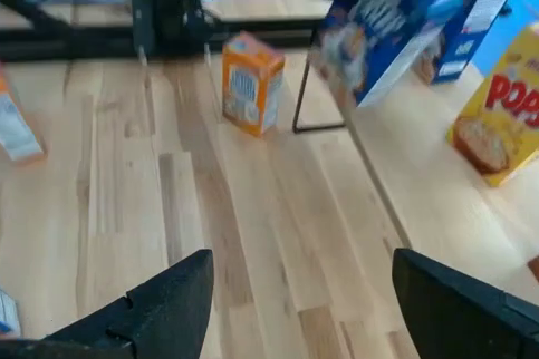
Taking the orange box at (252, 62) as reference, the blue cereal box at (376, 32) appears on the right side in the photo.
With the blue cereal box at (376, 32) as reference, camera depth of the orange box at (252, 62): farther.
